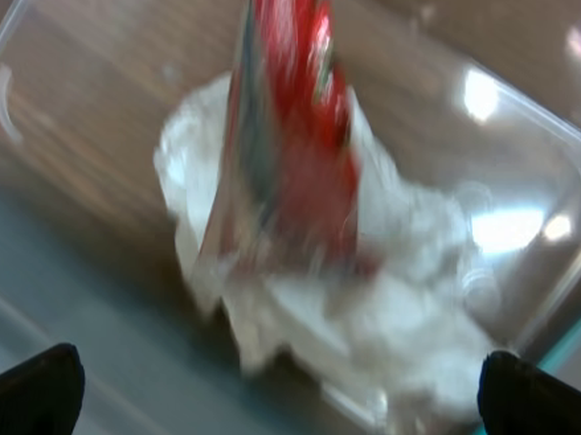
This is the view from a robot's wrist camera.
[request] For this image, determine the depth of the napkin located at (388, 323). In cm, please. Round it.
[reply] Around 16cm.
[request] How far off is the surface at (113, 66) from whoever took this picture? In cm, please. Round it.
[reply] Around 21cm.
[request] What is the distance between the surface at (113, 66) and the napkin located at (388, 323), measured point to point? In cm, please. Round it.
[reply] Around 18cm.
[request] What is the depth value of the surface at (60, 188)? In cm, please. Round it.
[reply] Around 22cm.
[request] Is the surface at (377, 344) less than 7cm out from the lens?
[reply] No.
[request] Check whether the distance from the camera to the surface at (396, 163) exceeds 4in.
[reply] Yes.
